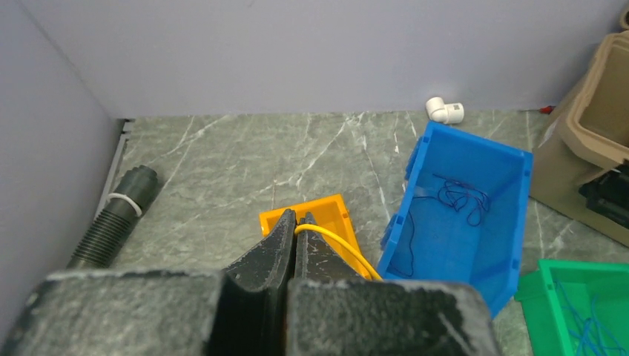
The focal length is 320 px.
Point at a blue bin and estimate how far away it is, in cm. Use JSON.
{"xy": [452, 237], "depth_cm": 50.2}
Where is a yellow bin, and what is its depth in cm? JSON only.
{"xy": [328, 209], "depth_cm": 46.9}
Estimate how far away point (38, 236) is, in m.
0.45
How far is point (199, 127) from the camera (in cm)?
61.3
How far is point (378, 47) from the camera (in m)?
0.51
